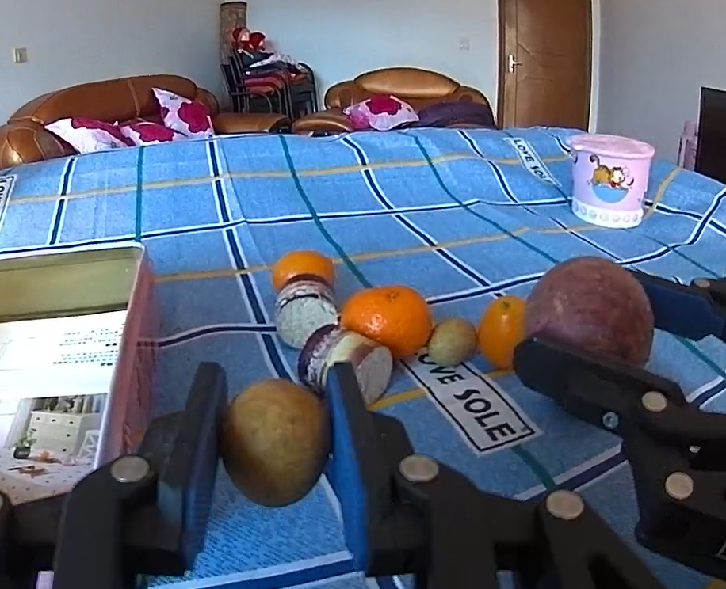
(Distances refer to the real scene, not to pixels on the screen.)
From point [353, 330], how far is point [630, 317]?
13.3 cm

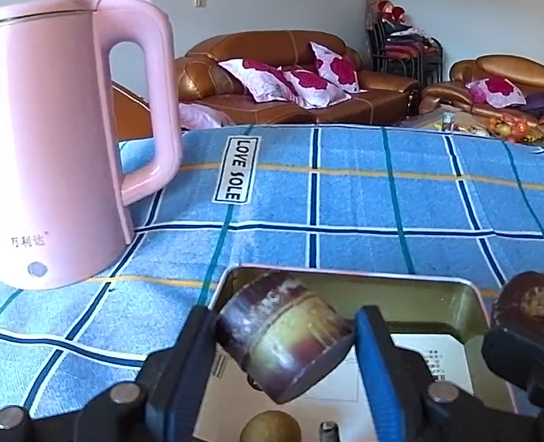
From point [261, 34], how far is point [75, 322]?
288.9 cm

